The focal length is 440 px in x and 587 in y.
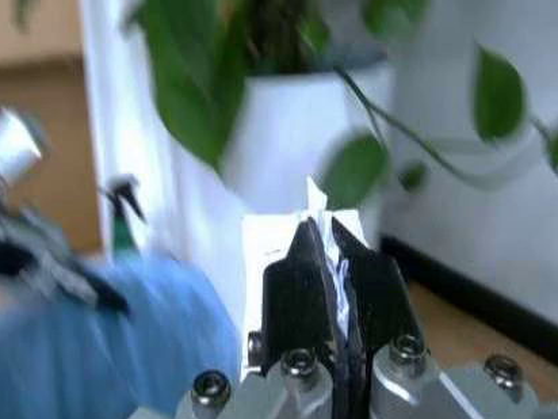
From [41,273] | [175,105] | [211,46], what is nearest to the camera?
[41,273]

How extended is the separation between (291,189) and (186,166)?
16.6 cm

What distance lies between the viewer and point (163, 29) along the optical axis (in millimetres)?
511

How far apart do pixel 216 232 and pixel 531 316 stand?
61.7 centimetres

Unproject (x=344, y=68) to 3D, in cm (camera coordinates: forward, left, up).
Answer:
(59.1, -8.7, 13.9)

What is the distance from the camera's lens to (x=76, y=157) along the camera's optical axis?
1.109m

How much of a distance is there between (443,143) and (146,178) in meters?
0.640

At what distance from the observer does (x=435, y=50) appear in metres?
0.897

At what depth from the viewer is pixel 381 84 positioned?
0.624 m

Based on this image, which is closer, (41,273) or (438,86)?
(41,273)

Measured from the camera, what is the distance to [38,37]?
985 mm

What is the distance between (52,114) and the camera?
105.6 centimetres

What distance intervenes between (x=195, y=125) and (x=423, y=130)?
0.597 m

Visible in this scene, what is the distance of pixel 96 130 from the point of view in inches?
38.25

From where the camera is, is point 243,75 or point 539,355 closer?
point 243,75

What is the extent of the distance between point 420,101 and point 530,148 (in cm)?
23.5

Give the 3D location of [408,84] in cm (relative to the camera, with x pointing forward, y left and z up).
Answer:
(96.3, -28.0, 20.1)

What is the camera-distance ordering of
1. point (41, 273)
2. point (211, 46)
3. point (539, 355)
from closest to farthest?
point (41, 273) → point (211, 46) → point (539, 355)

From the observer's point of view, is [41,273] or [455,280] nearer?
[41,273]

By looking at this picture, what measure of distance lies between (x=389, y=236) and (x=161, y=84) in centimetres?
70.7

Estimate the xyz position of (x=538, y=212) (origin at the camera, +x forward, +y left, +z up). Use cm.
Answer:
(79.1, -46.8, -0.4)

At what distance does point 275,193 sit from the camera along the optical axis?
2.011ft

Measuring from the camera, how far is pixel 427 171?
0.965 m
